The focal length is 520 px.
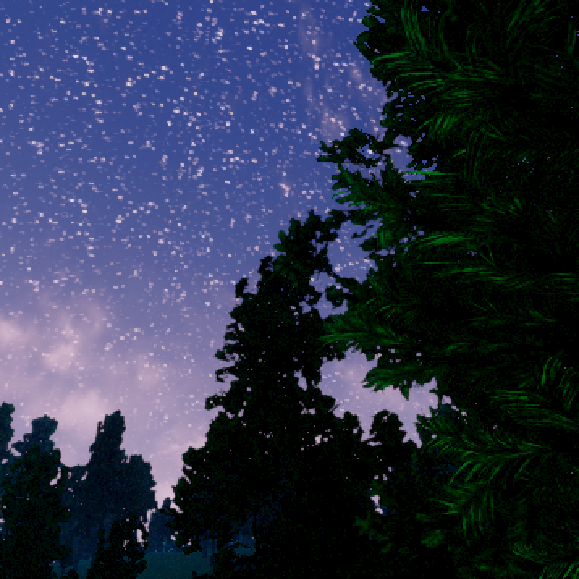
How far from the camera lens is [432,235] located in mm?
1909

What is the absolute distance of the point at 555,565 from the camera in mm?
1653

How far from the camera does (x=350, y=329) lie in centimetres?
253

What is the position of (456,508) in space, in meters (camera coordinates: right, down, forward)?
(0.92, 1.20, 2.72)

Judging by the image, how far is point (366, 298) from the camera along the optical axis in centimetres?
714

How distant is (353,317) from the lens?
2.47m

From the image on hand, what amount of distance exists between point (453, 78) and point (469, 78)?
5 cm

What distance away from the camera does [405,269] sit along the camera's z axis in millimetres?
2863

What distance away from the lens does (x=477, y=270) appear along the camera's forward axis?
2026mm

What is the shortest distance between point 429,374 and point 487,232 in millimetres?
1166

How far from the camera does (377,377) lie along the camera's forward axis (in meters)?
2.91

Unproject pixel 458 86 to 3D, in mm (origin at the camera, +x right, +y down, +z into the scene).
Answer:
(589, -695, 1774)

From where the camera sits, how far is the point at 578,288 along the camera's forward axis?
2.05 metres

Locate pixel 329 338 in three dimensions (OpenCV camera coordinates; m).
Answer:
(0.21, 0.25, 2.53)
